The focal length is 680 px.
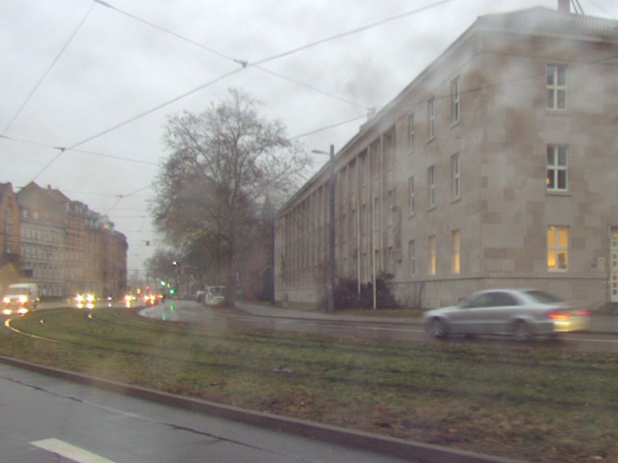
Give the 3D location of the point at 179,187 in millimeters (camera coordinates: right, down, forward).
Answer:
(-9413, -3068, 50573)

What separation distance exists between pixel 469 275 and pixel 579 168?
6.73 m

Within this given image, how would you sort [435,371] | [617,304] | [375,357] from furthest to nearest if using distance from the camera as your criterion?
[617,304] > [375,357] > [435,371]

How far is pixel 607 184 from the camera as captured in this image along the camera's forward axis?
2967cm

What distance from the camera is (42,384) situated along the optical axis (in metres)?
11.1

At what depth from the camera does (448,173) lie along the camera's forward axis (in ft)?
106

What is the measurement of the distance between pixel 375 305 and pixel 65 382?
2390cm

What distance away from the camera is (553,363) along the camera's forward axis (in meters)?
12.1

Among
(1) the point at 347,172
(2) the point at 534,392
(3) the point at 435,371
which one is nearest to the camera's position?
(2) the point at 534,392

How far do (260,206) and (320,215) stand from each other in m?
15.3

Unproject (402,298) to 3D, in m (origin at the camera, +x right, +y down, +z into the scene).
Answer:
(5.50, 3.78, 39.05)

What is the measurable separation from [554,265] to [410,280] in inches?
311

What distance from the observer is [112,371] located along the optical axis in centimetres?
1194

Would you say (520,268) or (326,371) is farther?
(520,268)

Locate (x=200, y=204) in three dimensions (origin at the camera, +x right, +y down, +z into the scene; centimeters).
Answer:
(-762, -178, 4895)

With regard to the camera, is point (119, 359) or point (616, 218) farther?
point (616, 218)

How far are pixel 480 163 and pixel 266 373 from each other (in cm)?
1991

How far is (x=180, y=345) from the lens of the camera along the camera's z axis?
700 inches

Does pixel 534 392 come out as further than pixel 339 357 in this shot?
No

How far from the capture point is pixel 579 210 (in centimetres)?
2931

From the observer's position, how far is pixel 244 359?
13.8 metres

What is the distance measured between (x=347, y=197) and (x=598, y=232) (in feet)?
86.4

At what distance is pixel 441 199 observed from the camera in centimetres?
3340
